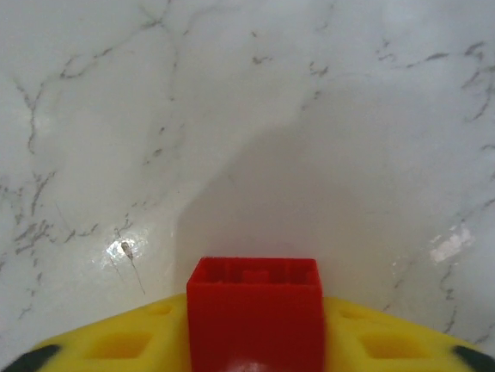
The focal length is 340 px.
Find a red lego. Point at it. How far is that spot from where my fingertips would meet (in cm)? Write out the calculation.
Where the fingertips would meet: pixel (257, 313), depth ≈ 9.3 cm
Red lego: pixel (253, 305), depth ≈ 7.6 cm
Forward = object depth - fingertip depth = 7.6 - 9.3 = -1.7 cm
Right of the fingertips ≈ -0.1 cm
Down from the fingertips ≈ -0.8 cm
Total distance = sqrt(forward^2 + right^2 + down^2) = sqrt((-1.7)^2 + (-0.1)^2 + (-0.8)^2) = 1.9 cm
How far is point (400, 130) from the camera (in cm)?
8.1
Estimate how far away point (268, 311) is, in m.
0.08
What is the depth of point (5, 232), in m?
0.10
